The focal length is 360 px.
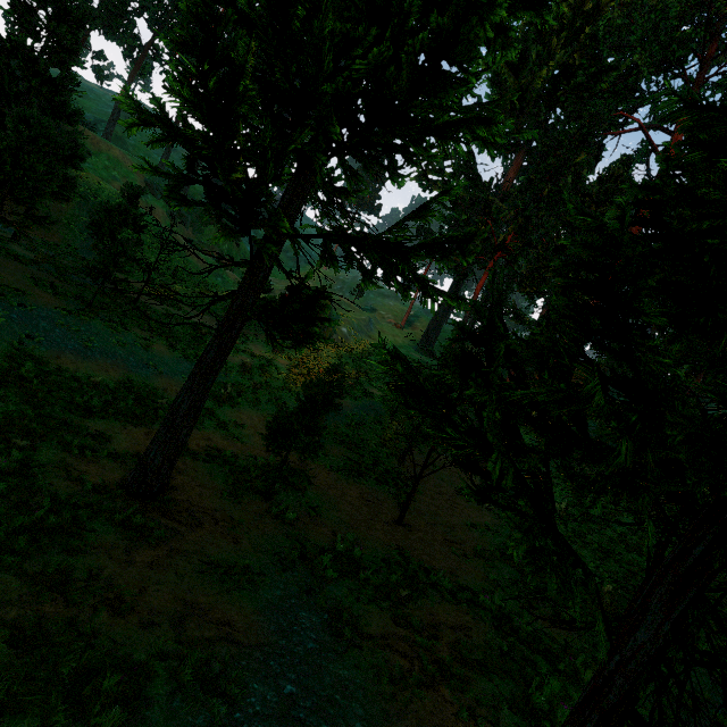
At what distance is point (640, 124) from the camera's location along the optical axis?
3222cm

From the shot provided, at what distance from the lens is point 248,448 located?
1307 cm

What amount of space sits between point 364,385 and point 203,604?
20.7m

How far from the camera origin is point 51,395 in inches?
412

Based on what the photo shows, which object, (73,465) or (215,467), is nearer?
(73,465)

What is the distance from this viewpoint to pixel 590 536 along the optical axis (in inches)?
557

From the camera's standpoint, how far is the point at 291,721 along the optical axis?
157 inches

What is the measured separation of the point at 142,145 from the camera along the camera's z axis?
60.6m

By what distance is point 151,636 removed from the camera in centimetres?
442

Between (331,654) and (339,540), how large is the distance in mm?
3757

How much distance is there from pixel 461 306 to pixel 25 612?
826 cm

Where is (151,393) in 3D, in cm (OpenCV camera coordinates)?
(-815, 116, 1399)

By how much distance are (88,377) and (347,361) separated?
63.3ft

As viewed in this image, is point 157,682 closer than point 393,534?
Yes

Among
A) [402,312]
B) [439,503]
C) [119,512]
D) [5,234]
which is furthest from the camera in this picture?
[402,312]

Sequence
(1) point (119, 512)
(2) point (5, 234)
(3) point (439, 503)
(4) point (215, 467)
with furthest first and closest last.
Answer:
(2) point (5, 234) → (3) point (439, 503) → (4) point (215, 467) → (1) point (119, 512)

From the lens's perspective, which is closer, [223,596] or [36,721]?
[36,721]

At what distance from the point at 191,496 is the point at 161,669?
5.13m

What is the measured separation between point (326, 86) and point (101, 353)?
1361 cm

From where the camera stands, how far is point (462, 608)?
8.10 m

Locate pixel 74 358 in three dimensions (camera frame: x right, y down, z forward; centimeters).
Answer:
(-1053, -19, 1323)

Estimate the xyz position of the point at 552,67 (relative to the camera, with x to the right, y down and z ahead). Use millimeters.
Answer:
(19284, -30171, 37062)

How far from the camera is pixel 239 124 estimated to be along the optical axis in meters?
4.92
